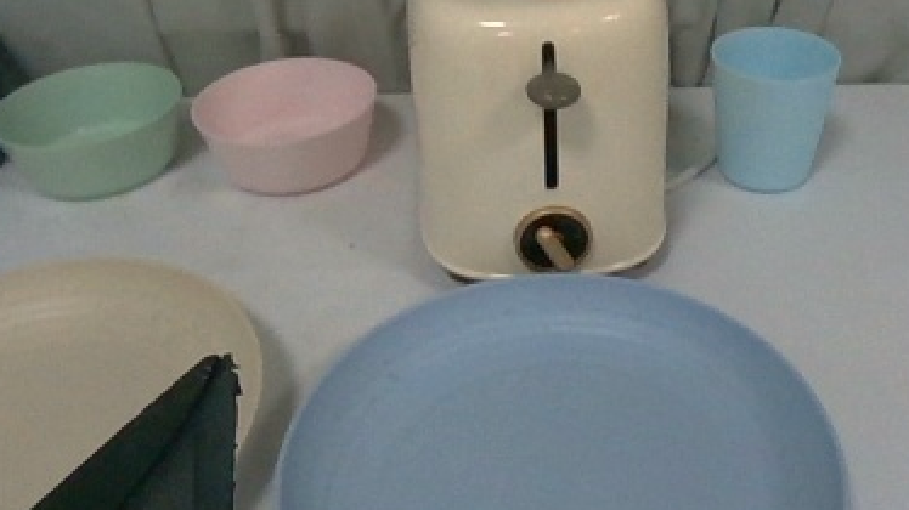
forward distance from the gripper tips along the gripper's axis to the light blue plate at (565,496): 19.3 cm
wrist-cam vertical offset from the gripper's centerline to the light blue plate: down: 25.1 cm
